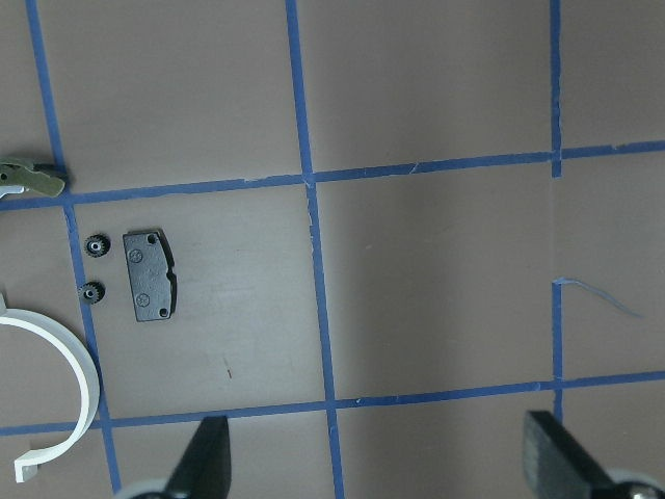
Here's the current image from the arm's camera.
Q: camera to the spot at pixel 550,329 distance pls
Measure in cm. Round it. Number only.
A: 50
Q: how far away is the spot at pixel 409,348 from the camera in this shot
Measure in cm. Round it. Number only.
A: 50
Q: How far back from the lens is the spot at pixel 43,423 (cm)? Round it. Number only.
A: 51
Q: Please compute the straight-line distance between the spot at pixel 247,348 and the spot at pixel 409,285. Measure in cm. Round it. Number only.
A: 18
